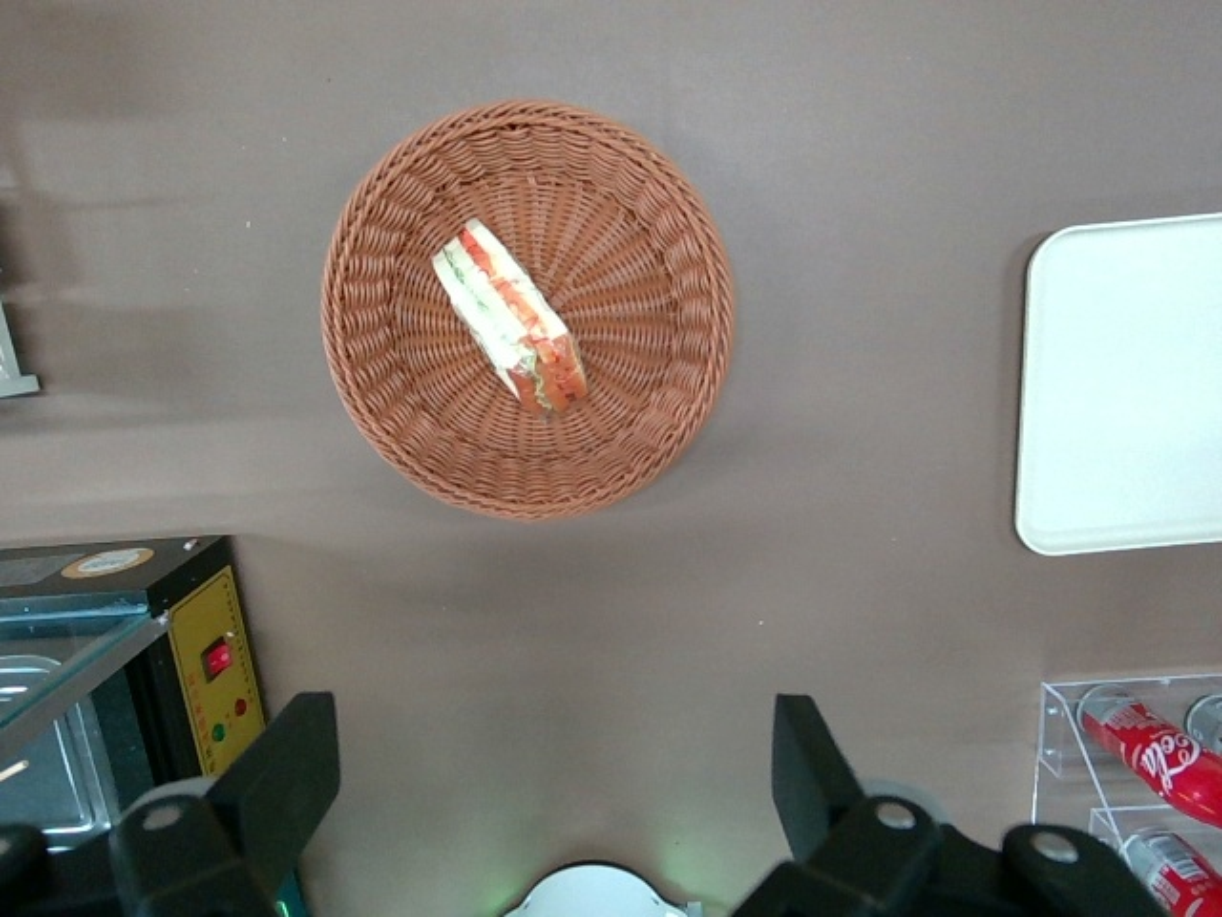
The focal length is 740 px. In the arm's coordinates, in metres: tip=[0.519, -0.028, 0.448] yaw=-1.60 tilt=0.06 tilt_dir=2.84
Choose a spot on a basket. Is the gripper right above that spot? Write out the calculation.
Basket: pixel (659, 411)
Going straight down, the gripper lands at: (605, 414)
Gap right in the picture ≈ 0.042 m
Gap up in the picture ≈ 0.005 m
Picture right, in the arm's axes = (cos(yaw), sin(yaw)) = (cos(-1.60), sin(-1.60)) = (-0.029, -1.000)
Picture up, in the arm's axes = (-sin(yaw), cos(yaw)) = (1.000, -0.029)
Move = gap right · picture right + gap up · picture up = 0.042 · (-0.029, -1.000) + 0.005 · (1.000, -0.029) = (0.004, -0.042) m
Target = tip + move = (0.519, -0.028) + (0.004, -0.042) = (0.523, -0.070) m
Length of the move = √(0.004² + (-0.042)²) = 0.042 m
Lined up (within 0.02 m)? 0.042 ≥ 0.02, so no
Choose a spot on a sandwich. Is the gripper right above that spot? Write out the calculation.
Sandwich: pixel (506, 318)
Going straight down, the gripper lands at: (605, 414)
Gap right in the picture ≈ -0.060 m
Gap up in the picture ≈ 0.078 m
Picture right, in the arm's axes = (cos(yaw), sin(yaw)) = (cos(-1.60), sin(-1.60)) = (-0.029, -1.000)
Picture up, in the arm's axes = (-sin(yaw), cos(yaw)) = (1.000, -0.029)
Move = gap right · picture right + gap up · picture up = -0.060 · (-0.029, -1.000) + 0.078 · (1.000, -0.029) = (0.080, 0.058) m
Target = tip + move = (0.519, -0.028) + (0.080, 0.058) = (0.599, 0.030) m
Length of the move = √(0.080² + 0.058²) = 0.099 m
Lined up (within 0.02 m)? 0.099 ≥ 0.02, so no
